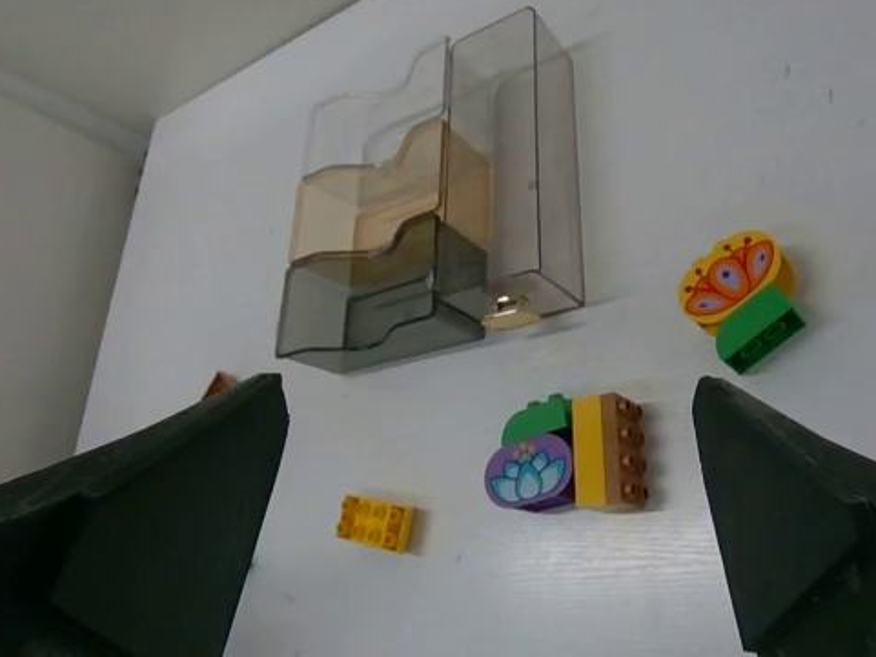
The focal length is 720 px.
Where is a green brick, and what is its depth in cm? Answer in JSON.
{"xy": [758, 328], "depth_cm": 37.9}
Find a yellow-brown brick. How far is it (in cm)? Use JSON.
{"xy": [609, 450], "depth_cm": 40.5}
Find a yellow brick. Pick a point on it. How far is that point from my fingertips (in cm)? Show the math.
Where the fingertips would meet: at (486, 394), depth ≈ 14.9 cm
Yellow brick: at (376, 521), depth ≈ 49.9 cm
Ahead = object depth − fingertip depth = 49.9 − 14.9 = 35.0 cm
Right of the fingertips ≈ -9.1 cm
Down from the fingertips ≈ 13.4 cm
Total distance = √(ahead² + right² + down²) = √(35.0² + (-9.1)² + 13.4²) = 38.6 cm
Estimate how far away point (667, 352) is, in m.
0.44
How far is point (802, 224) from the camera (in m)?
0.42
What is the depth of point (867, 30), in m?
0.44
